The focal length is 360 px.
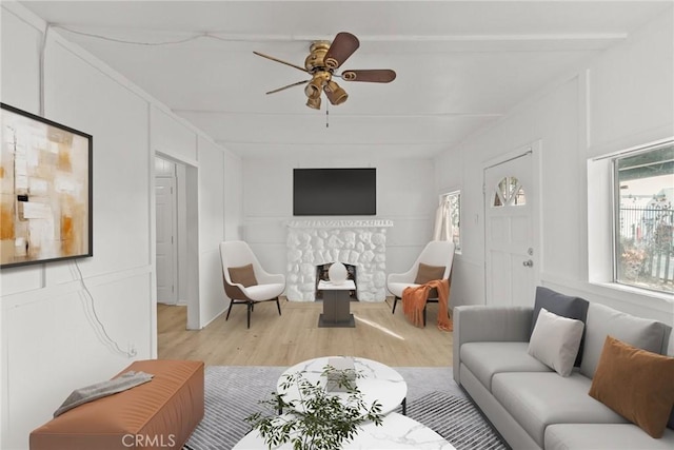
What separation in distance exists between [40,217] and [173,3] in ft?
4.46

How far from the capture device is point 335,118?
3.90m

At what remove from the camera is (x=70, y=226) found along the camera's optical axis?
2232mm

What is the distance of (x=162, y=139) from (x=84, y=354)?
2043mm

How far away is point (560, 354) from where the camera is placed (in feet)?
7.00

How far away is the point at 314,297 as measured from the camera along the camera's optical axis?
6.00 metres

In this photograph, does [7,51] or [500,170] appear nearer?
[7,51]

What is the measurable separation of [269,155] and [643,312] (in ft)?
17.0

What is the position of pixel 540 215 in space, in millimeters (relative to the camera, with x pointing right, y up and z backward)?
(1772, 82, -3172)

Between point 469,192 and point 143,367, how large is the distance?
407cm

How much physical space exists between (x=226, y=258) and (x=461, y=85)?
3.56 m

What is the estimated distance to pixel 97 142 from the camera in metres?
2.56

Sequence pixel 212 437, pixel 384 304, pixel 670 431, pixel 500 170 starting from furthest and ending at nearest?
pixel 384 304 → pixel 500 170 → pixel 212 437 → pixel 670 431

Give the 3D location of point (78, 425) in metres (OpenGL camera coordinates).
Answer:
(-1.19, -0.92, -1.68)

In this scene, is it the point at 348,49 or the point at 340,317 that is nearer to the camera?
the point at 348,49

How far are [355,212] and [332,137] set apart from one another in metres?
1.77

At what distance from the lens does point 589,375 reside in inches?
82.3

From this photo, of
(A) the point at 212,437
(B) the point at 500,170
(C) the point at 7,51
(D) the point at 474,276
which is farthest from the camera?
(D) the point at 474,276

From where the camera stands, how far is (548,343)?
224 cm

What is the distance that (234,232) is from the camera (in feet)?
19.4

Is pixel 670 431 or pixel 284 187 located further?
pixel 284 187

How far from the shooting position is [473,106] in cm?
356

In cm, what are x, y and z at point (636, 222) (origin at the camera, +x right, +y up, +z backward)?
(195, 1, -238)
